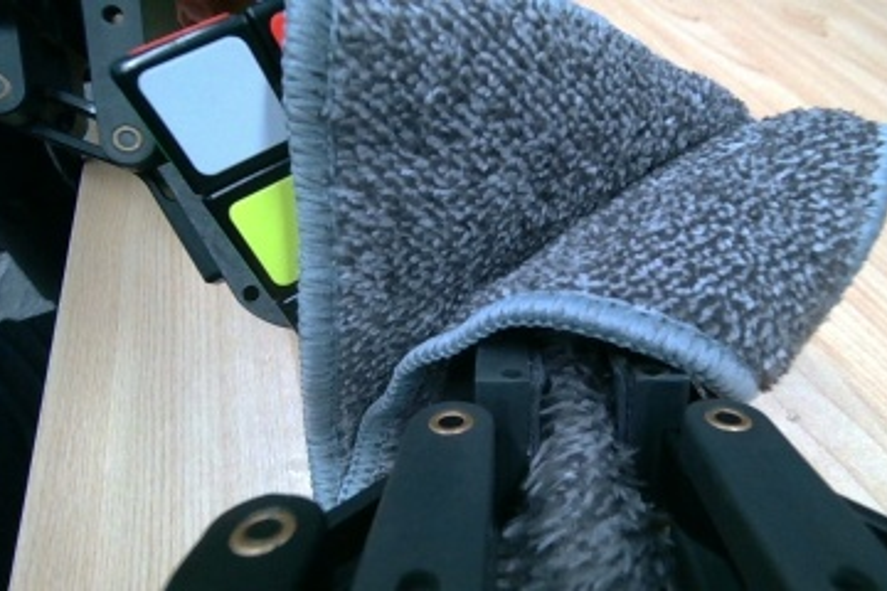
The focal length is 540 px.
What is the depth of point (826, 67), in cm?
30.5
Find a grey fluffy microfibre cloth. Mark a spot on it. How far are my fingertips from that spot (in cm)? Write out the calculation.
Where the fingertips would meet: pixel (556, 326), depth ≈ 11.2 cm
Grey fluffy microfibre cloth: pixel (548, 188), depth ≈ 9.1 cm
Forward = object depth - fingertip depth = 9.1 - 11.2 = -2.1 cm
Right of the fingertips ≈ -0.3 cm
Down from the fingertips ≈ -2.5 cm
Distance = √(forward² + right² + down²) = √((-2.1)² + (-0.3)² + (-2.5)²) = 3.3 cm
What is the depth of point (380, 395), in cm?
9.2
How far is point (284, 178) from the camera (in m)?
0.111
